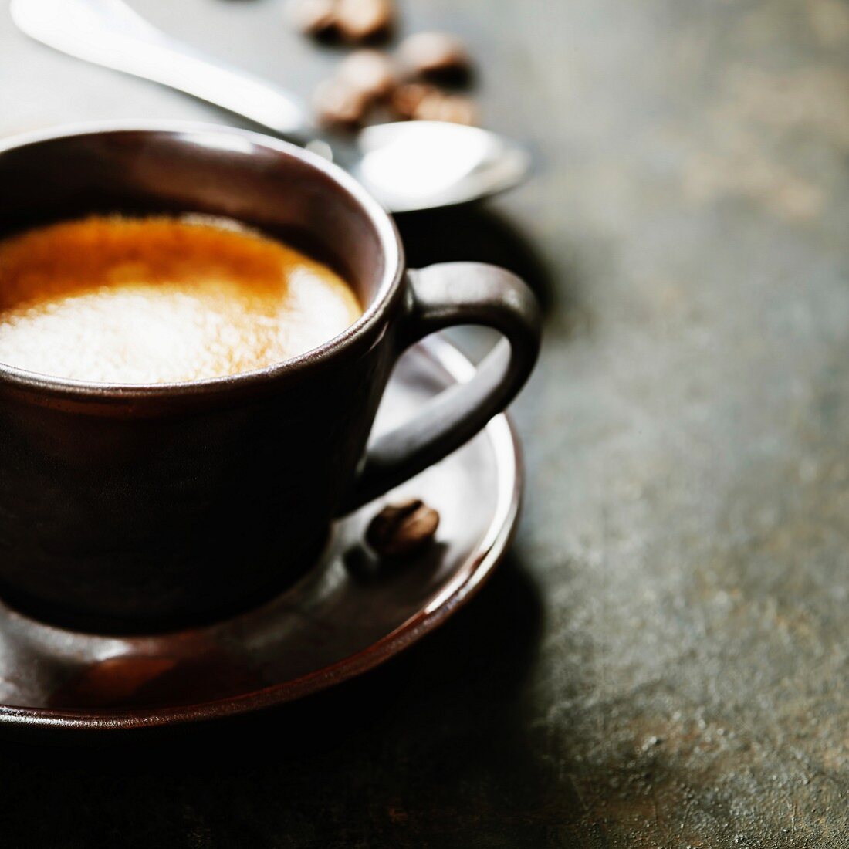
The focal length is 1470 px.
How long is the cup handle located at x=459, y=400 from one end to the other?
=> Around 38 millimeters long.
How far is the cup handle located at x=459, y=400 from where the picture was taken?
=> Estimated at 198 millimeters.
